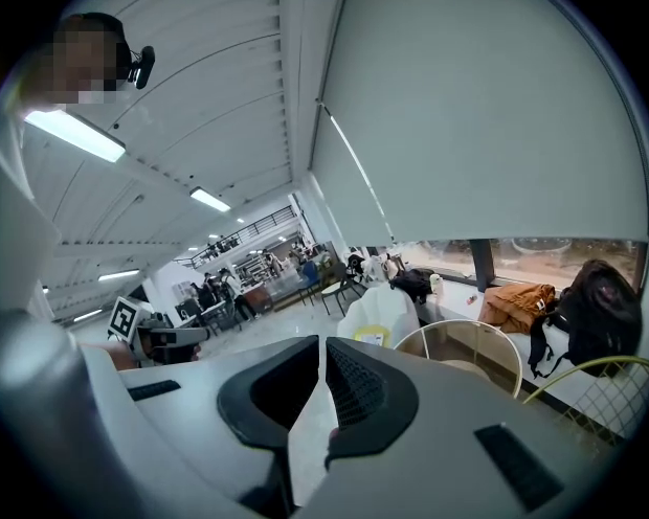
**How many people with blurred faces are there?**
There is one person with a blurred face.

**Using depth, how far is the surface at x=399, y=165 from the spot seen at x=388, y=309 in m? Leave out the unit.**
1.07

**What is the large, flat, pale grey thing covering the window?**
A roller blind.

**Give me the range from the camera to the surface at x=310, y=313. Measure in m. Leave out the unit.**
2.78

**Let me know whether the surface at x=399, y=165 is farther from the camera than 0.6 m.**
yes

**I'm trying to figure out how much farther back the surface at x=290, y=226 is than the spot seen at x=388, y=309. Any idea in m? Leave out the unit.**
3.51

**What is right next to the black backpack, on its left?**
A brown jacket.

